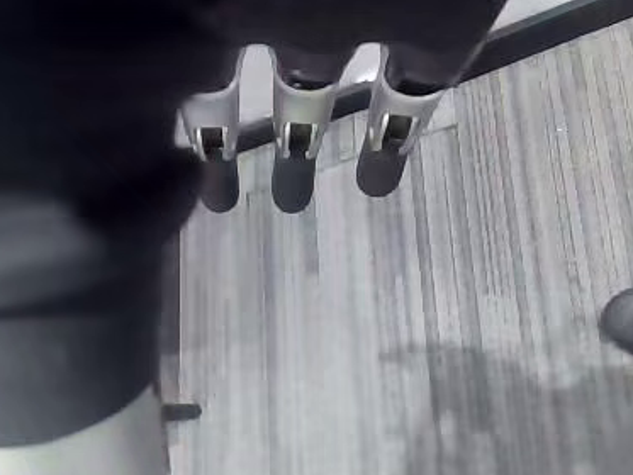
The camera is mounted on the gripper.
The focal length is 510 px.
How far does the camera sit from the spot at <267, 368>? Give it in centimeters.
approx. 75.1cm

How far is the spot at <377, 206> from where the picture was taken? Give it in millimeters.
approx. 778mm

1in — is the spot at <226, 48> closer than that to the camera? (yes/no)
no

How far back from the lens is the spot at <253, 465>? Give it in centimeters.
approx. 70.0cm

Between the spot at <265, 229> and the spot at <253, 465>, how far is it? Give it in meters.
approx. 0.378m

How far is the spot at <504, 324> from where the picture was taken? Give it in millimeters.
approx. 638mm

